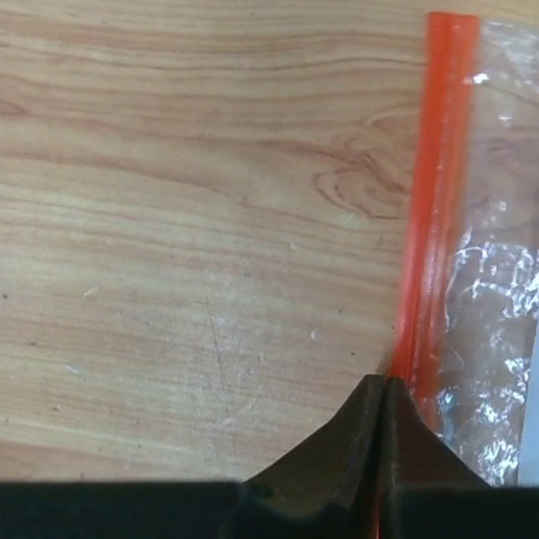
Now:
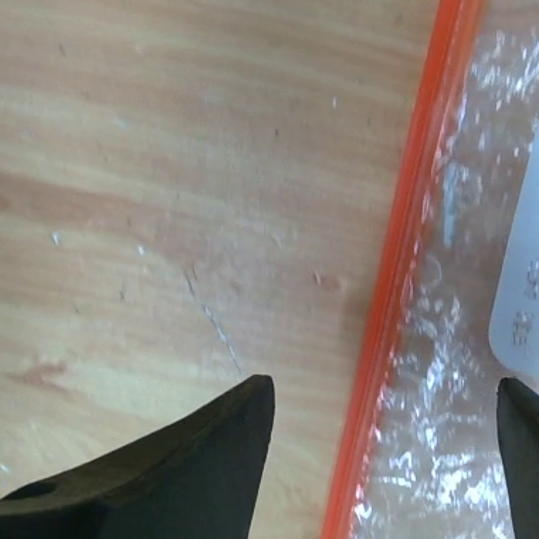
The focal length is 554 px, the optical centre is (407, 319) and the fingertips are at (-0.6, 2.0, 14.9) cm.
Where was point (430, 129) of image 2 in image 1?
[416, 352]
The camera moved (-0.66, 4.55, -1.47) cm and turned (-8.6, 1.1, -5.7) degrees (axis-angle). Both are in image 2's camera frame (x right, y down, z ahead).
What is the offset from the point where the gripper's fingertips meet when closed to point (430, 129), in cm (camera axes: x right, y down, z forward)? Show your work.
Same point in image 1: (416, 352)
Lens distortion: small
With the camera's turn undone = (416, 352) rotated by (8.6, -1.1, 5.7) degrees = (406, 269)
Shift in y = 269 - 129 = 140 px
Pixels from centre = 269 - 319 = -50 px
Depth = (focal length × move down - pixels from centre × move ahead) / shift = (554 × 4.55 - (-50) × (-1.47)) / 140 = (2520.7 - 73.5) / 140 = 2447.2 / 140 = 17.5 cm
Right of the camera = (x - centre x) × depth / focal length = (430 - 407) × 17.5 / 554 = 0.7 cm
Down from the camera = (y - centre y) × depth / focal length = (129 - 319) × 17.5 / 554 = -6.0 cm
Offset = (right, down, depth) - fingertips = (0.7, -6.0, 17.5) - (-0.6, 2.0, 14.9) = (1.3, -8.0, 2.6) cm
Between the fingers? no
